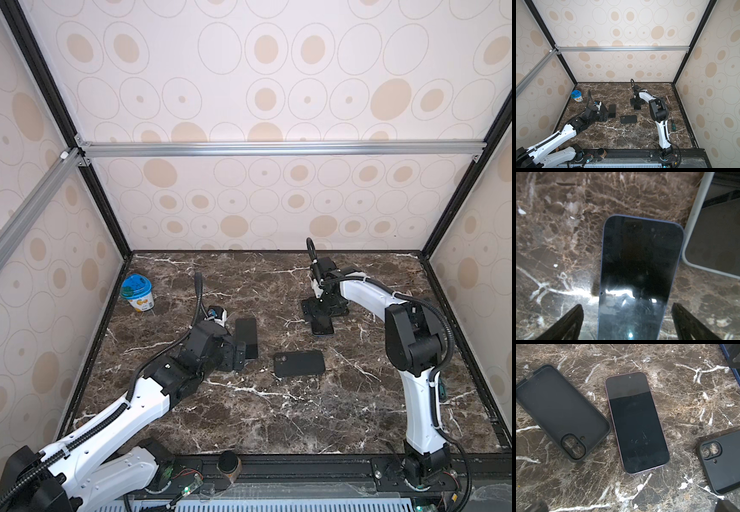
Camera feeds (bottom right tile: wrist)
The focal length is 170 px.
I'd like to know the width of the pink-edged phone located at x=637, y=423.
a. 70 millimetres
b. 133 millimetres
a.
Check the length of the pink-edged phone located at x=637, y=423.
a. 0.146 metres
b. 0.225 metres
a.
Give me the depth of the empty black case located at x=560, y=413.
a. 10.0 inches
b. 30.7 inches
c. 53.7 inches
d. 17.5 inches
a.
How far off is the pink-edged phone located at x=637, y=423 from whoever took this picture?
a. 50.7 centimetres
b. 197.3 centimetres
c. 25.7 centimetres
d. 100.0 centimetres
c.
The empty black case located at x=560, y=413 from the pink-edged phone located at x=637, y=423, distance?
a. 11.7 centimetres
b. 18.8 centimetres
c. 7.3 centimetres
a.
